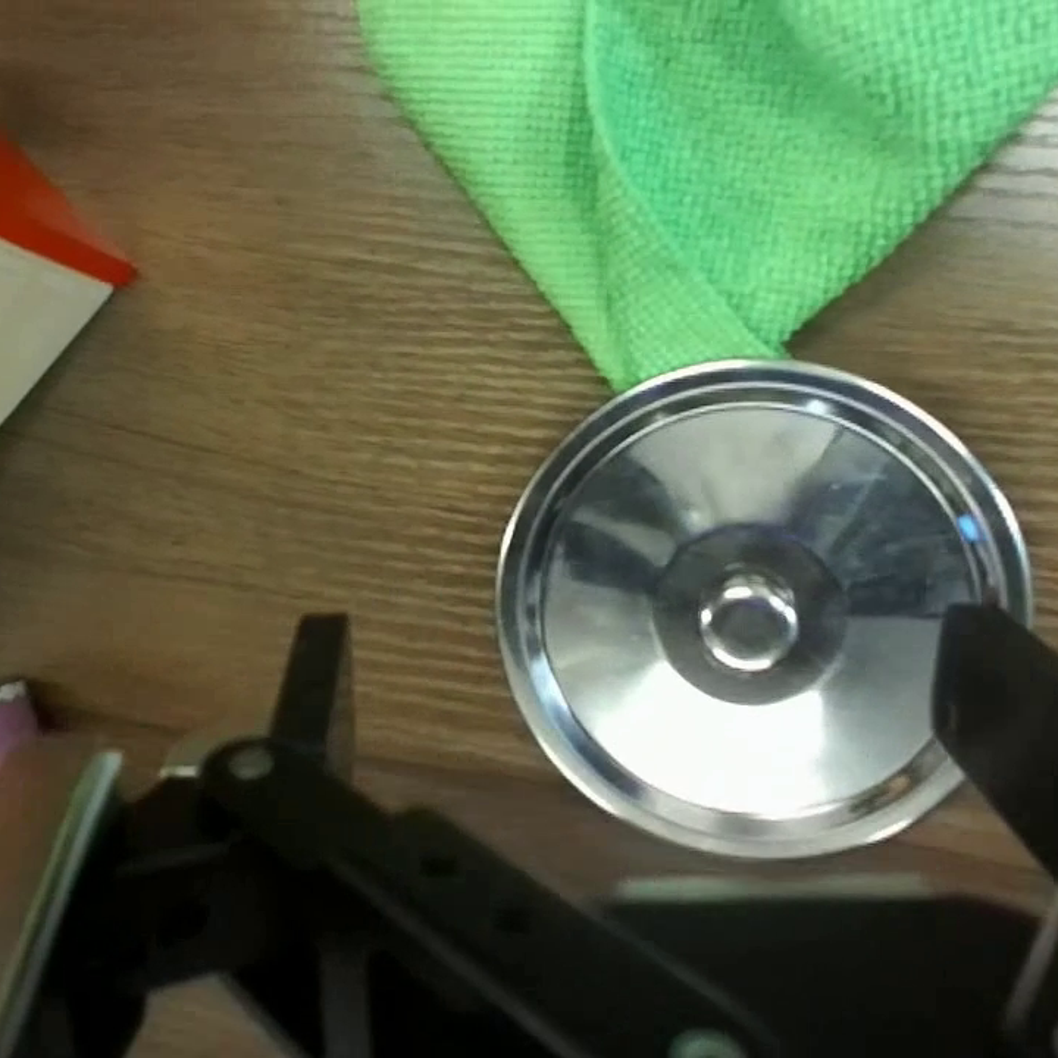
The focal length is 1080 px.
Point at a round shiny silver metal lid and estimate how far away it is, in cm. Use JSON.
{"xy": [763, 519], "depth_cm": 20.1}
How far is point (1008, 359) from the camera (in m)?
0.198
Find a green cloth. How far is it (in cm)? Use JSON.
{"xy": [704, 149], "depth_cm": 19.8}
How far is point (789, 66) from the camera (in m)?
0.186
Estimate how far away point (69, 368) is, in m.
0.256
